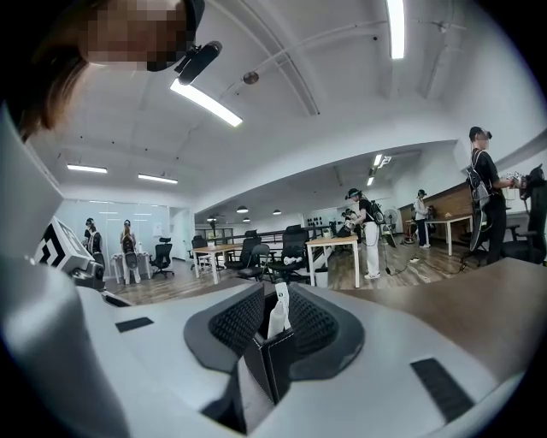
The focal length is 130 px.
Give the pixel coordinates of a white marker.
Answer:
[278,314]

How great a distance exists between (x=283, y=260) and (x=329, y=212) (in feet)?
10.549

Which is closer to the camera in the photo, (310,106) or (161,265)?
(310,106)

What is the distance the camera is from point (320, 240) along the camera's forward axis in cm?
208.2

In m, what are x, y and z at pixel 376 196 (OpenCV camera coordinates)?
(3.874, -0.854, 4.091)

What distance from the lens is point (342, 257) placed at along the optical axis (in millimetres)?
3282

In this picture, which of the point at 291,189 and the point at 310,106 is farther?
the point at 291,189

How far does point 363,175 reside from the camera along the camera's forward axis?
4348mm

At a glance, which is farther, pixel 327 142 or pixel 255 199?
pixel 255 199

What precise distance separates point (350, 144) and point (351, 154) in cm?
21.7

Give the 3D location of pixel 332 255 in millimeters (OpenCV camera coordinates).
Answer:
(1846, 1139, 3753)

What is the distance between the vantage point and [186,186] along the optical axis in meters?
4.625

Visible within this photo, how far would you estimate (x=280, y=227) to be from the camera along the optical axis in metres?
4.611

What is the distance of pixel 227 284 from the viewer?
1.818 feet

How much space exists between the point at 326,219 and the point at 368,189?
2.041 meters

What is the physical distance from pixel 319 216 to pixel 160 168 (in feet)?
20.215

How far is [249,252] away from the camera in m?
2.561

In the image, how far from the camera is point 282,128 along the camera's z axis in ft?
8.876
